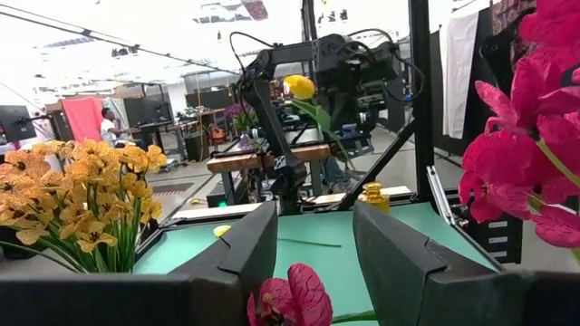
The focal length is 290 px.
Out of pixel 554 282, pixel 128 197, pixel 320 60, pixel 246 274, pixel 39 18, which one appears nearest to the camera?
pixel 554 282

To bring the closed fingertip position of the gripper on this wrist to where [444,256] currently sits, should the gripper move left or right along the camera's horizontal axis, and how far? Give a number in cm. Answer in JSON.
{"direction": "right", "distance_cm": 2.4}

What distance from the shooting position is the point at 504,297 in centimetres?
4.1

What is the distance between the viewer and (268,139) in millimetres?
769

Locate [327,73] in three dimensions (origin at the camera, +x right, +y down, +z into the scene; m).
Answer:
(0.065, -0.167, 0.534)

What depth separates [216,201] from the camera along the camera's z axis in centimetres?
230.2

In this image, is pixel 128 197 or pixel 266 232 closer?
pixel 266 232

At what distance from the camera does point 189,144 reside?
545.5 centimetres

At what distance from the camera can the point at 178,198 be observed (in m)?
3.733

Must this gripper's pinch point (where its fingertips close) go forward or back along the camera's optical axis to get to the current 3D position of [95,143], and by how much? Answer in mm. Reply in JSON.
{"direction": "forward", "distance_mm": 193}

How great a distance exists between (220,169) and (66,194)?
1.580 meters

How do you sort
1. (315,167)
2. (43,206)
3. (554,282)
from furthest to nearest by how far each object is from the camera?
1. (315,167)
2. (43,206)
3. (554,282)

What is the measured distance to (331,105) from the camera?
0.542 meters

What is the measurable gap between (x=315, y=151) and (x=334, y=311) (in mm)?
1379

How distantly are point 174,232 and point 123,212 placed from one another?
55.5 cm

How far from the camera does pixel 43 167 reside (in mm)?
291

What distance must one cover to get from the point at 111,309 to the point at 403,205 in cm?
82.3

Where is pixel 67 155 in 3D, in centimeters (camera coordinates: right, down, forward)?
(-23.8, -1.1, 30.9)

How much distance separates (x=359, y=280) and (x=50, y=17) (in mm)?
4338

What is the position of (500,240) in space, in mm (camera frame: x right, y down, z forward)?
(556, 199, 774)

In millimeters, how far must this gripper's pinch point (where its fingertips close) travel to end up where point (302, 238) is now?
601

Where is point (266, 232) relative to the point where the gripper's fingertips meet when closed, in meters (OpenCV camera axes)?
(-0.017, -0.001, -0.030)

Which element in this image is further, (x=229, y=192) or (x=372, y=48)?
(x=229, y=192)

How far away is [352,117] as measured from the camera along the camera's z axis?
55.3 cm

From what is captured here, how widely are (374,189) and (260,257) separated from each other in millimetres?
652

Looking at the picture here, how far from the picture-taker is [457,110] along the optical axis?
3396 mm
